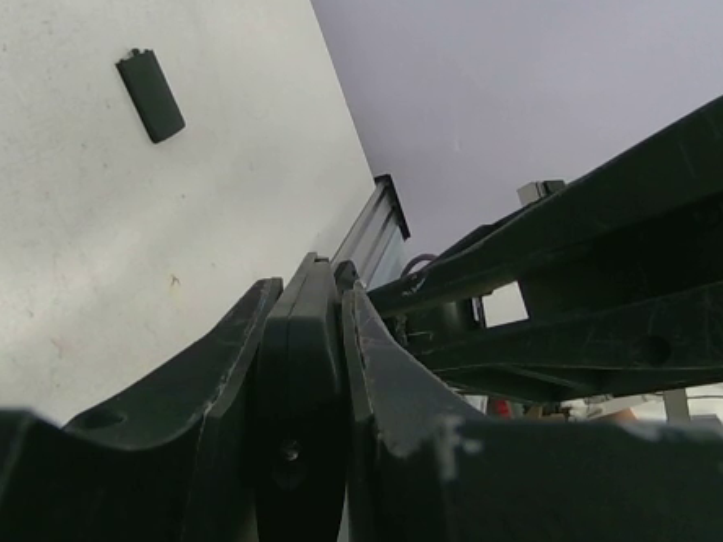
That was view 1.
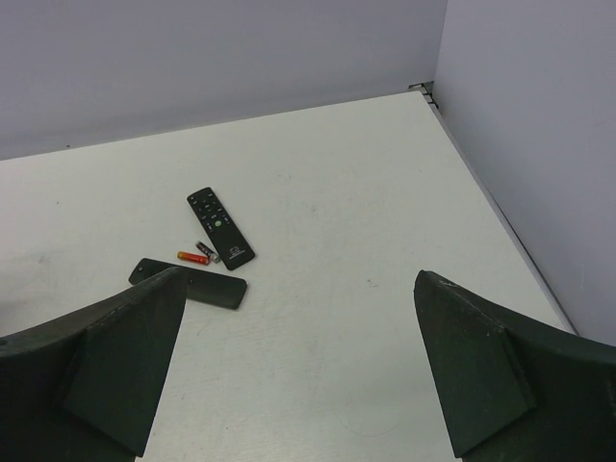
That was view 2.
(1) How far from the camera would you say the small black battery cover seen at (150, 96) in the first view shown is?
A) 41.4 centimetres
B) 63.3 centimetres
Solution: A
